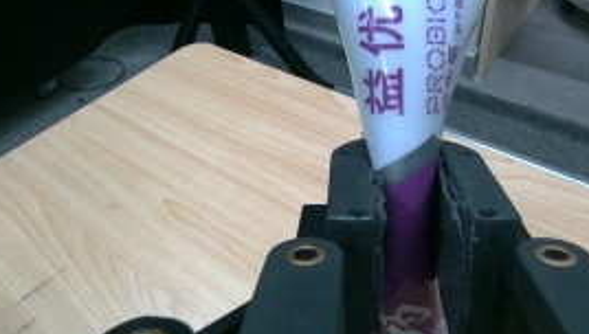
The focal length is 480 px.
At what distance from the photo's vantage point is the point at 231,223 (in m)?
0.358

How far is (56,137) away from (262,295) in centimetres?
44.4

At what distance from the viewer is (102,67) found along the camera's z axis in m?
1.687

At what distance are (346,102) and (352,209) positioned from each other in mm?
375

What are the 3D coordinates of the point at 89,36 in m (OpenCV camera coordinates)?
(-0.619, -0.400, 1.530)

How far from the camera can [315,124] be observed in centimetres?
42.7

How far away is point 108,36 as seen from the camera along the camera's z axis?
1.577m

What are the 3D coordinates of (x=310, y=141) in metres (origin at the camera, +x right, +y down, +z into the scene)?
(0.015, -0.022, 0.411)

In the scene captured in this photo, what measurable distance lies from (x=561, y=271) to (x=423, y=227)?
0.100ft

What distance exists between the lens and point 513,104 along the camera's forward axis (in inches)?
51.24

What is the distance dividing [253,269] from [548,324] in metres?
0.281

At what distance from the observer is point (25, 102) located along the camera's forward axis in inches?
62.72

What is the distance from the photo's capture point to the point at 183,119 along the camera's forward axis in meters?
0.452

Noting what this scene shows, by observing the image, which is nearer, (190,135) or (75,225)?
(75,225)

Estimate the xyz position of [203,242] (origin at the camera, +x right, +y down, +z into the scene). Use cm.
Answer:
(-6.2, 5.3, 34.8)

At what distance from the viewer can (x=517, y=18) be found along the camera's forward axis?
151.6cm

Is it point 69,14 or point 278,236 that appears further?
point 69,14

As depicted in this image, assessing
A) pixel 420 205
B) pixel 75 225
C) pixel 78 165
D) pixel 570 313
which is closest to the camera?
pixel 570 313

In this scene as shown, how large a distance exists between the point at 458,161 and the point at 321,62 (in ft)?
5.130

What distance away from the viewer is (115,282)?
33.5 centimetres

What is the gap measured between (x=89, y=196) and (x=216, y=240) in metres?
0.118

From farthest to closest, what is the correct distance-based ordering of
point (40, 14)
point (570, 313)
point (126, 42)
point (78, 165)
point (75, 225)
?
point (126, 42) → point (40, 14) → point (78, 165) → point (75, 225) → point (570, 313)
